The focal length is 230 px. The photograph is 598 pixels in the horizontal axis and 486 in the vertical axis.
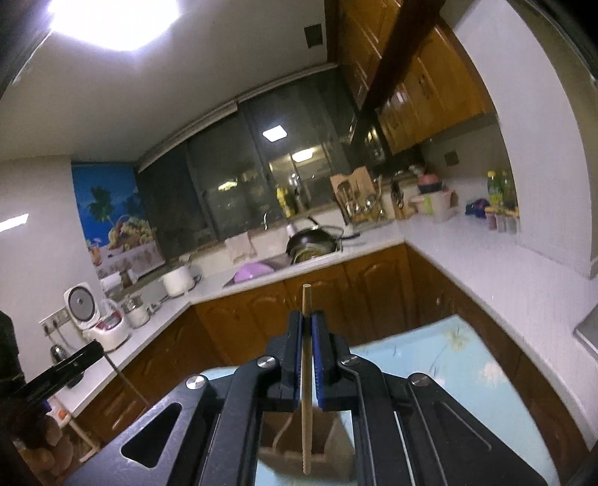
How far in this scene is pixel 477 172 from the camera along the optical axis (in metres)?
0.953

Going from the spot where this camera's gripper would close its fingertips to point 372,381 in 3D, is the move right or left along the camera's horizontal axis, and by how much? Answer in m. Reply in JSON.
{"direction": "right", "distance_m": 0.022}

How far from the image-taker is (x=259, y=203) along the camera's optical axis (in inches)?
83.24

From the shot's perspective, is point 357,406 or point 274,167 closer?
point 357,406

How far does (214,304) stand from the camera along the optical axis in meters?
1.392

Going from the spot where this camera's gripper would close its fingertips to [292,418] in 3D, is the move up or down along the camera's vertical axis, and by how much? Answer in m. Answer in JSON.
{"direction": "down", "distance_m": 0.178}

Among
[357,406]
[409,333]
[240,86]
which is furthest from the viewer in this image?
[240,86]

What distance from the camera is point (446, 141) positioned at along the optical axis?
1.173 m

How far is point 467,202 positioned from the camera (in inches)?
44.97

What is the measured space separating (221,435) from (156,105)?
7.270 feet

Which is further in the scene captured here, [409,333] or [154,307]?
[154,307]

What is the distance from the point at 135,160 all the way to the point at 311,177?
2.035 metres

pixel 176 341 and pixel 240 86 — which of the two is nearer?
pixel 176 341

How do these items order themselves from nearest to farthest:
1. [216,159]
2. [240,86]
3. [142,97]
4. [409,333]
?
[409,333] < [142,97] < [240,86] < [216,159]

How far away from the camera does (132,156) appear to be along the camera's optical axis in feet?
6.010

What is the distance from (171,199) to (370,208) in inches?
78.23

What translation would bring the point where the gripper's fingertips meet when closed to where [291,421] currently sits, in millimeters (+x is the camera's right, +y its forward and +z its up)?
(-17, 118, -182)

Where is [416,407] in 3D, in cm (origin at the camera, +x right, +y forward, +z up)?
(3.5, 5.3, -4.7)

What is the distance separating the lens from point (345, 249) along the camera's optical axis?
124.3 cm

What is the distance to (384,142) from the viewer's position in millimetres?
1796

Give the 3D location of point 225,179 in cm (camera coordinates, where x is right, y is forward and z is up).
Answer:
(-75.9, 207.1, 74.6)

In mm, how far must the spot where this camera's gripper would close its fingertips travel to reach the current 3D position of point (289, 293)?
1176

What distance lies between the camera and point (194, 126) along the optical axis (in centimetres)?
192.2

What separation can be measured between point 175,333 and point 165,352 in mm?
156

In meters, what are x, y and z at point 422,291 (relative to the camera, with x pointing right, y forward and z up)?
(0.574, 0.990, -0.170)

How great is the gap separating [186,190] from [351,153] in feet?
5.549

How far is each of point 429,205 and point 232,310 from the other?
1.420m
